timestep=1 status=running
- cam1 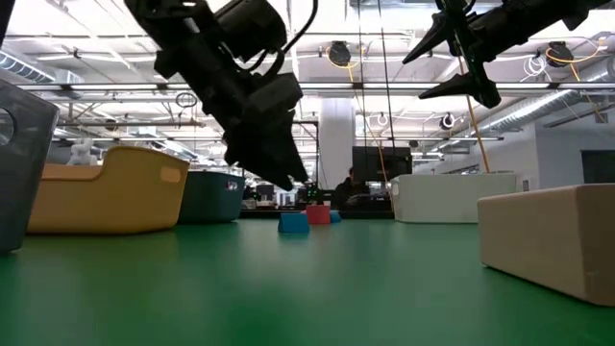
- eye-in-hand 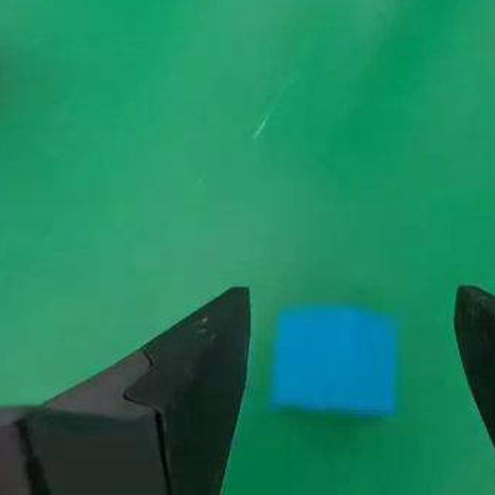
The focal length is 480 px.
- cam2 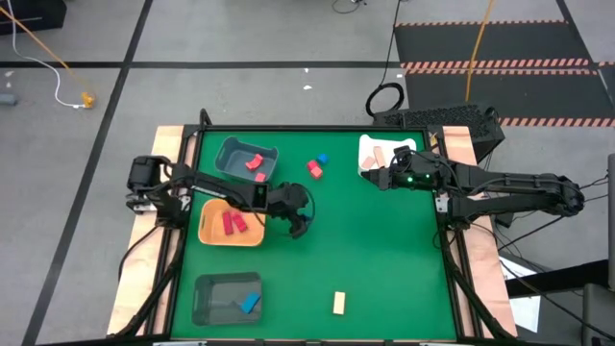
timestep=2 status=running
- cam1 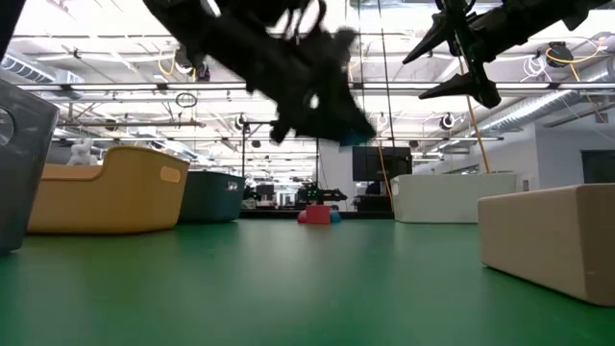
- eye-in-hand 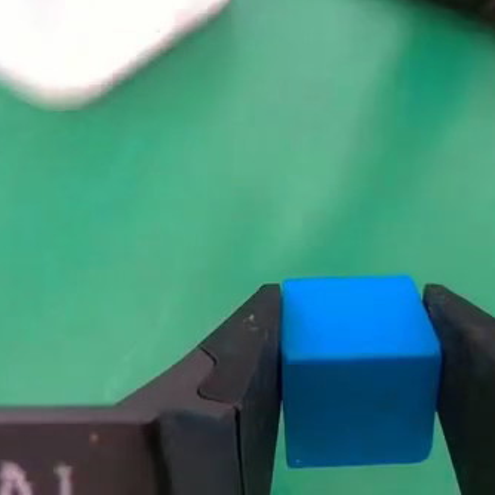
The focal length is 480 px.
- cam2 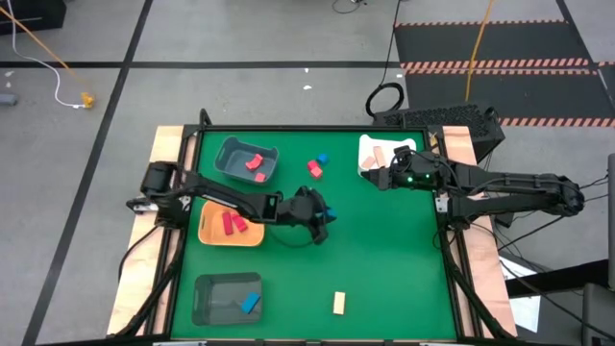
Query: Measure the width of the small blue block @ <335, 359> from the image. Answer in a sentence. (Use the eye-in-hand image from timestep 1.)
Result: A gripper closing on the small blue block @ <335, 359> needs an opening of about 0.036 metres.
